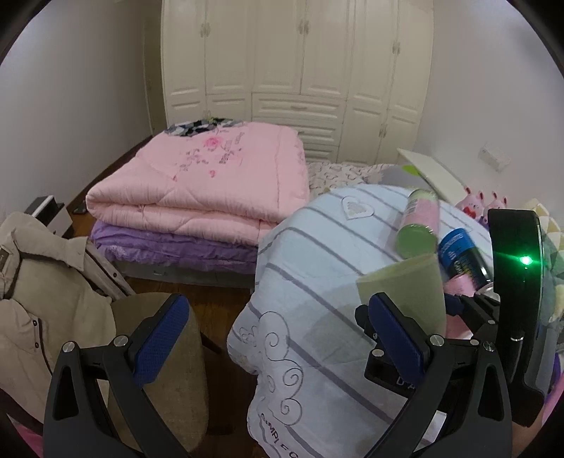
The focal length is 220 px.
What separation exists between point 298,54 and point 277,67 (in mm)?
203

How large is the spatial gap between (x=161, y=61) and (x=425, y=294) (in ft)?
7.180

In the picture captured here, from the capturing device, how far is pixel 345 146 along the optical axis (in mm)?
1803

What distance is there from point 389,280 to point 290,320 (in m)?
0.112

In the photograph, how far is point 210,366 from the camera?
725mm

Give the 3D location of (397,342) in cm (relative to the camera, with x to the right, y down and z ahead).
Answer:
(5.2, 4.8, 7.5)

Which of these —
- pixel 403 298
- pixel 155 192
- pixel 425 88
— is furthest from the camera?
pixel 425 88

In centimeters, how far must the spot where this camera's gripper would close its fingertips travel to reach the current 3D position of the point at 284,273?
13.0

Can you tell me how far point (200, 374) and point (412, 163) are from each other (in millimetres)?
1634

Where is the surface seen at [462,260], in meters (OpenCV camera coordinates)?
(0.259, 0.040, 0.219)

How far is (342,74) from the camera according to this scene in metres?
1.372

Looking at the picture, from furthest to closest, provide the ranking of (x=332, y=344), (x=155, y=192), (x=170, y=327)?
1. (x=155, y=192)
2. (x=332, y=344)
3. (x=170, y=327)

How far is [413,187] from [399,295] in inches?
46.23

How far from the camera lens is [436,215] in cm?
27.1

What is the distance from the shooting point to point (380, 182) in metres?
1.194

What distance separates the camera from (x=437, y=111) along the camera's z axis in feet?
4.186

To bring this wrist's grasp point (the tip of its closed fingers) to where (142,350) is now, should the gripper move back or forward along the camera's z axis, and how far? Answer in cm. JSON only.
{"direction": "back", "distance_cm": 6.9}

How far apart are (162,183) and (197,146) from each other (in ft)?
1.208

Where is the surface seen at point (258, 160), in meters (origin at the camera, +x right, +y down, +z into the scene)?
(-0.077, -0.302, 0.884)

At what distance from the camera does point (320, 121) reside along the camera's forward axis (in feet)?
5.469

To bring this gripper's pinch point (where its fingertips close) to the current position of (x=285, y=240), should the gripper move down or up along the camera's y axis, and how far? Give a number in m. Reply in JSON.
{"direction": "up", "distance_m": 0.023}

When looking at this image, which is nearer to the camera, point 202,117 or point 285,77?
point 285,77

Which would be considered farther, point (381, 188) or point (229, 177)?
point (229, 177)

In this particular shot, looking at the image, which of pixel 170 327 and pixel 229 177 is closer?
pixel 170 327

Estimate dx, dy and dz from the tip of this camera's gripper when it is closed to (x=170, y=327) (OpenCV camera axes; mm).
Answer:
(-50, 11, -44)

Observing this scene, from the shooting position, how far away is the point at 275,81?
145.3 centimetres

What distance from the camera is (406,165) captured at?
1.221 meters
